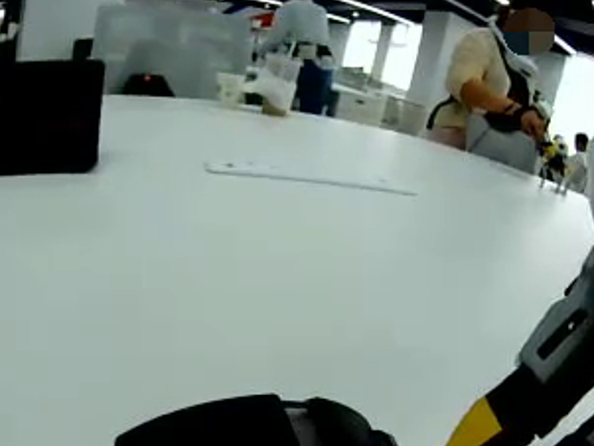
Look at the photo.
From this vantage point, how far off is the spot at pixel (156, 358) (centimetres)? 19.8
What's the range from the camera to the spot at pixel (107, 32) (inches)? 39.0
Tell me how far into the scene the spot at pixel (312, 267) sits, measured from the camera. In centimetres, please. 32.6
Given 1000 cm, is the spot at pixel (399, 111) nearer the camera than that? yes
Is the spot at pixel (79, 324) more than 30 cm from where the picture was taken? no
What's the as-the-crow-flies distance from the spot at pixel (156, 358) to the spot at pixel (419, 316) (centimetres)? 19.1
